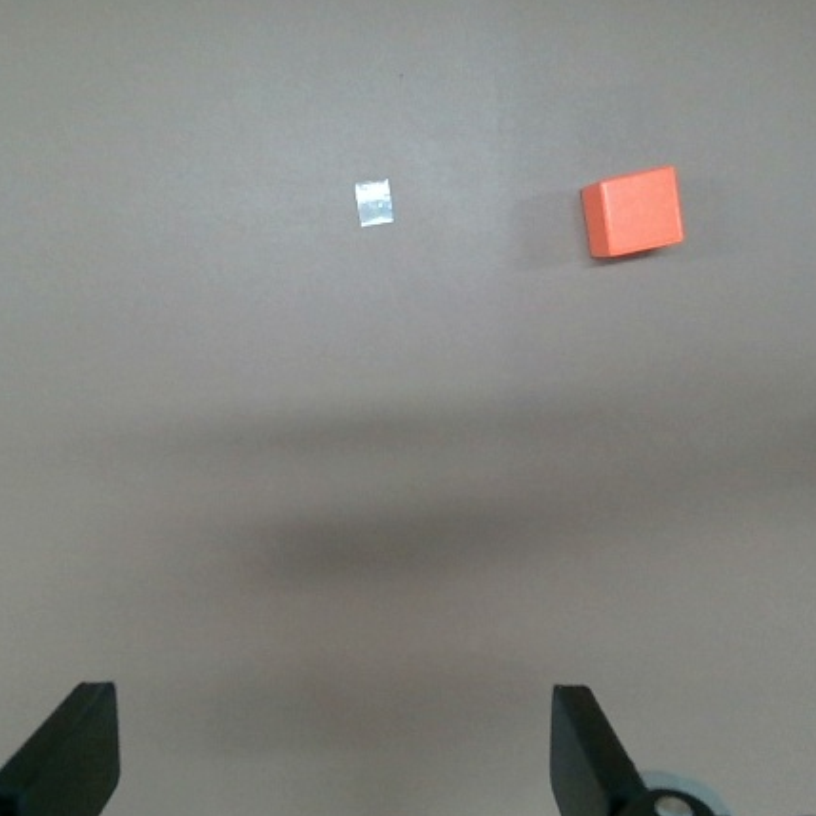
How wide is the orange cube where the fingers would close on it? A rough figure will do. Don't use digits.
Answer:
Sixty-one millimetres
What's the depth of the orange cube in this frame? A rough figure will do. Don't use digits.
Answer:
Four hundred eighty-two millimetres
